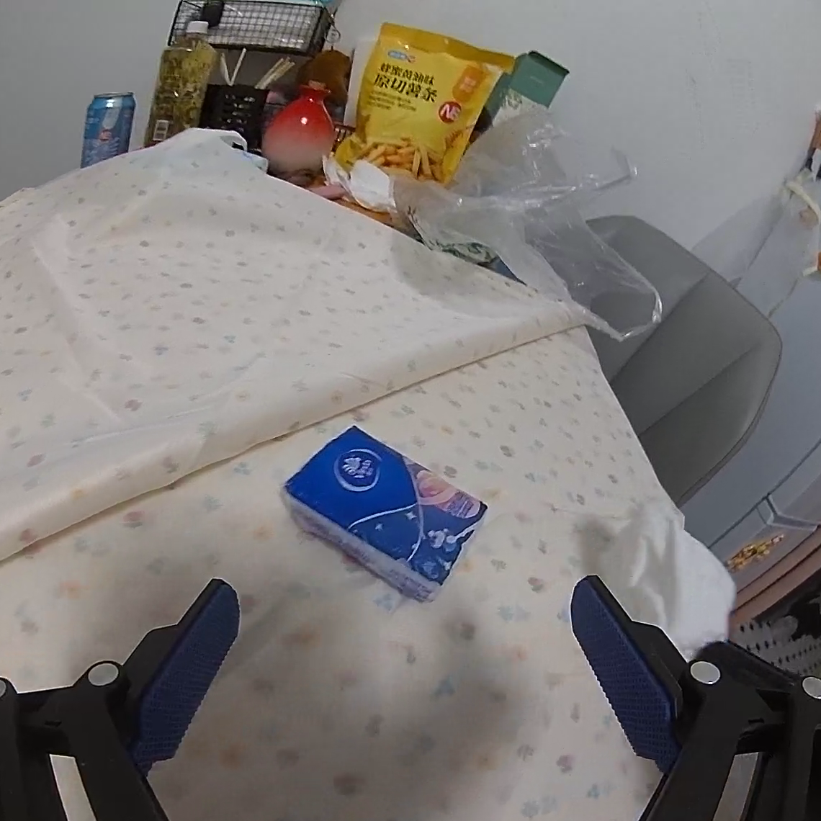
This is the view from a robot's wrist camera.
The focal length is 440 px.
**Next: overall length of the blue tissue pack at 385,512.
[A] 7.1 cm
[B] 4.7 cm
[C] 10.6 cm
[D] 15.7 cm**
A

**Which of the yellow chip bag at 418,94 and the can at 108,137 is at the front, depth-wise?
[A] the yellow chip bag
[B] the can**
B

**Estimate depth: the blue tissue pack at 385,512.
[A] 5.8 cm
[B] 9.8 cm
[C] 16.7 cm**
C

